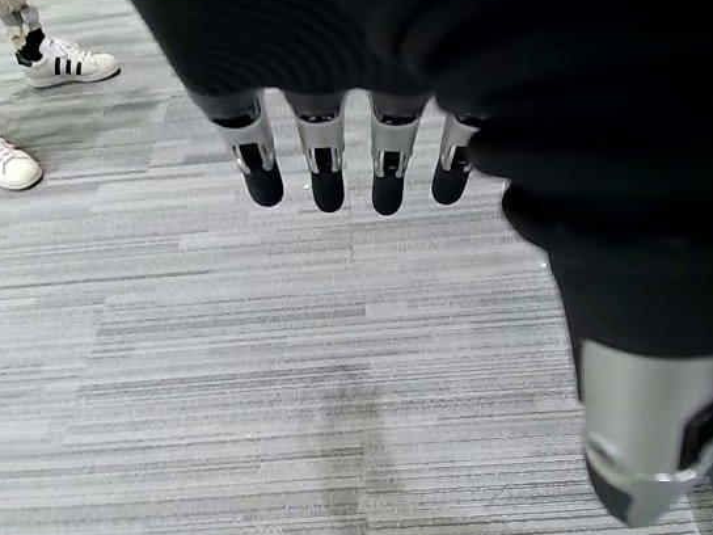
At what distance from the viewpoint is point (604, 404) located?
0.213 ft

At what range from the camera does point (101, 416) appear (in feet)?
2.126

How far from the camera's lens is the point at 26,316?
2.565 feet

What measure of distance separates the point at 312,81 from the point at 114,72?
148.1cm

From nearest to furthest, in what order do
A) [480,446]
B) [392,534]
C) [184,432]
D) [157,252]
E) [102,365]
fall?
[392,534] → [480,446] → [184,432] → [102,365] → [157,252]

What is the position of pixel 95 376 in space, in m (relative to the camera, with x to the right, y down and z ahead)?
(-0.426, 0.181, 0.692)

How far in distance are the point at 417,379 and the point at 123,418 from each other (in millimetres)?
456

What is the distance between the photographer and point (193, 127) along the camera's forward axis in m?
1.090

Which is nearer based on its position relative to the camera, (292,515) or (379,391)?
(292,515)

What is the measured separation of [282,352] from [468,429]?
12.64 inches

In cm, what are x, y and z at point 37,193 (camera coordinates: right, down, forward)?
(-71.7, -16.4, 99.0)

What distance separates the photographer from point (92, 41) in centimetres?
141.0

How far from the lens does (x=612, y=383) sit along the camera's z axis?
0.199 ft

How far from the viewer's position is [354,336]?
685 mm

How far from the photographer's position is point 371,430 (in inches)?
23.17

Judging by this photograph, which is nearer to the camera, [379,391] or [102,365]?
[379,391]

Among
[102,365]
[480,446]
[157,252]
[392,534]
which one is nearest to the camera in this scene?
[392,534]

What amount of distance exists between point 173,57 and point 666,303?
7.9cm

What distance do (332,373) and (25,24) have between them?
1.248m

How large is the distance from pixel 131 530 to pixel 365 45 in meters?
0.690

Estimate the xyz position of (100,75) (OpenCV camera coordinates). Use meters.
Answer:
(-0.721, -0.540, 1.256)

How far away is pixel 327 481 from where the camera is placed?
554 millimetres

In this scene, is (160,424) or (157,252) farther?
(157,252)
